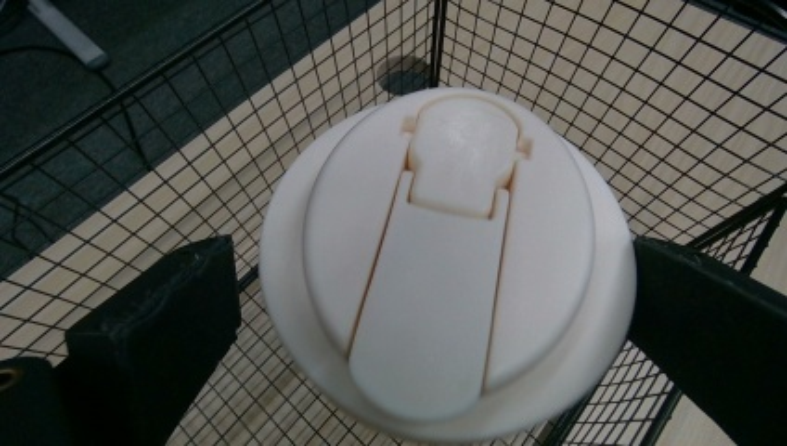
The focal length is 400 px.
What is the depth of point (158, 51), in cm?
130.0
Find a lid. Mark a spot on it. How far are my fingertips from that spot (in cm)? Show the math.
Where the fingertips would meet: pixel (427, 250), depth: about 11.4 cm
Lid: pixel (450, 231), depth: about 7.5 cm
Forward = object depth - fingertip depth = 7.5 - 11.4 = -3.9 cm
Right of the fingertips: about 0.1 cm
Down from the fingertips: about -0.6 cm
Total distance = sqrt(forward^2 + right^2 + down^2) = sqrt((-3.9)^2 + 0.1^2 + (-0.6)^2) = 3.9 cm
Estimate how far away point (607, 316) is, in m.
0.08
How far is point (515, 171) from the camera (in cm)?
8.2
